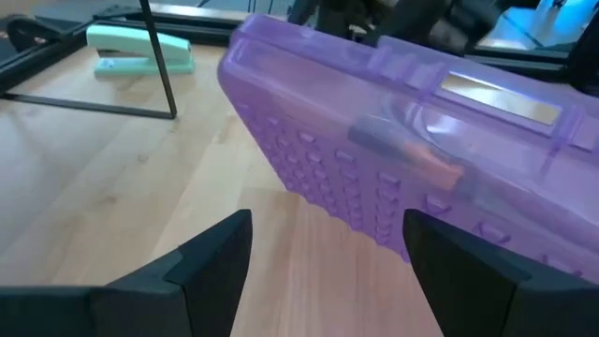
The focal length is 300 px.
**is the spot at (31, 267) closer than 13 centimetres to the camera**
No.

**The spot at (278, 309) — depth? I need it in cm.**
18.1

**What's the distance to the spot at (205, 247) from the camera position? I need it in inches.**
3.0

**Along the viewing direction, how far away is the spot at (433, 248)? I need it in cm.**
8.7

